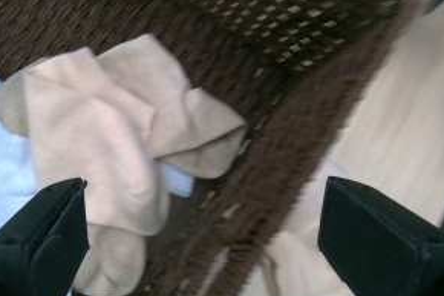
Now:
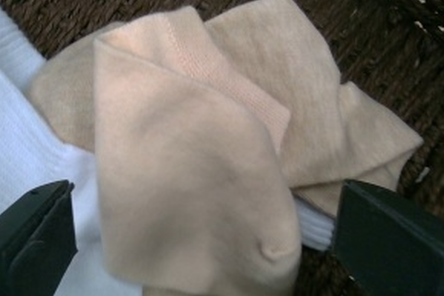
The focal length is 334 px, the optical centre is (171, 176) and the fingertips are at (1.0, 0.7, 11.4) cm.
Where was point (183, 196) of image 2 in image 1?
[85, 161]
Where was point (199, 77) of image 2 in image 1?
[93, 90]
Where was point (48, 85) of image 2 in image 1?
[1, 98]
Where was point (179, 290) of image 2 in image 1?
[91, 222]
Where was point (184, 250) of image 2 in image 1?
[91, 196]
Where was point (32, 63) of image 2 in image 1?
out of view
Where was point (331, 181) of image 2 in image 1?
[183, 151]
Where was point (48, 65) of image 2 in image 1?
[2, 85]
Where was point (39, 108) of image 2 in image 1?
out of view
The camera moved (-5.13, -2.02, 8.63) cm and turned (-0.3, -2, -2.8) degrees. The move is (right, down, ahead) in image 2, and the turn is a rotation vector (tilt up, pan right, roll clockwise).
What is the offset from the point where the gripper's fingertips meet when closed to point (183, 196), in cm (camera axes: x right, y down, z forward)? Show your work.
Same point in image 1: (85, 161)
Lens distortion: small
Corrected for the turn = (85, 161) rotated by (0.3, 2, 2.8) degrees = (98, 156)
Parallax in x = 98 - 183 = -85 px
Pixels from centre = 98 - 171 = -73 px
Depth = (focal length * move right - pixels from centre * move ahead) / parallax = (334 * (-5.13) - (-73) * 8.63) / (-85) = (-1713.42 - (-629.99)) / (-85) = -1083.43 / (-85) = 12.7 cm
Right of the camera = (x - centre x) * depth / focal length = (183 - 171) * 12.7 / 334 = 0.5 cm
Down from the camera = (y - centre y) * depth / focal length = (196 - 176) * 12.7 / 334 = 0.8 cm
Offset = (right, down, depth) - fingertips = (0.5, 0.8, 12.7) - (1.0, 0.7, 11.4) = (-0.5, 0.1, 1.3) cm
If I closed now, would that point be between the fingertips? maybe
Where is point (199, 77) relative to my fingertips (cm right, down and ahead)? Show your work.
Same point in image 1: (93, 90)
Lens distortion: small
Corrected for the turn = (93, 90) rotated by (0.3, 2, 2.8) degrees = (109, 85)
Parallax in x = 109 - 199 = -90 px
Pixels from centre = 109 - 171 = -62 px
Depth = (focal length * move right - pixels from centre * move ahead) / parallax = (334 * (-5.13) - (-62) * 8.63) / (-90) = (-1713.42 - (-535.06)) / (-90) = -1178.36 / (-90) = 13.1 cm
Right of the camera = (x - centre x) * depth / focal length = (199 - 171) * 13.1 / 334 = 1.1 cm
Down from the camera = (y - centre y) * depth / focal length = (77 - 176) * 13.1 / 334 = -3.9 cm
Offset = (right, down, depth) - fingertips = (1.1, -3.9, 13.1) - (1.0, 0.7, 11.4) = (0.1, -4.6, 1.7) cm
If I closed now, would that point be between the fingertips? no
